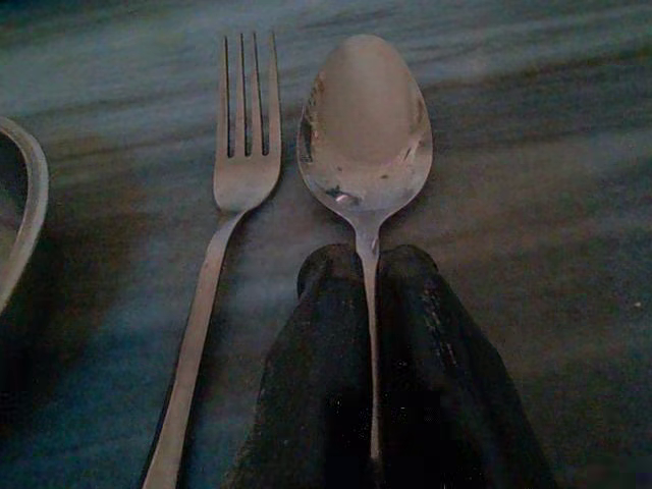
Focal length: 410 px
In three-dimensional space, how far apart are pixel 212,125 and pixel 95,303?
[A] 0.011 m
[B] 0.039 m
[C] 0.072 m
[D] 0.021 m
[C] 0.072 m

Is it the case that pixel 63,60 is closer to the camera than pixel 479,354?
[A] No
[B] Yes
[A] No

How far does the camera sit from pixel 331,64?
[A] 0.219 m
[B] 0.121 m
[B] 0.121 m

At what distance from the camera does pixel 167,53 appear?
[A] 0.189 m
[B] 0.098 m
[A] 0.189 m

Which is more close to camera, pixel 212,125 or pixel 95,303?
[A] pixel 95,303
[B] pixel 212,125
[A] pixel 95,303

how far away is pixel 411,408 from the camera in this shot
[A] 0.066 m
[B] 0.095 m
[A] 0.066 m

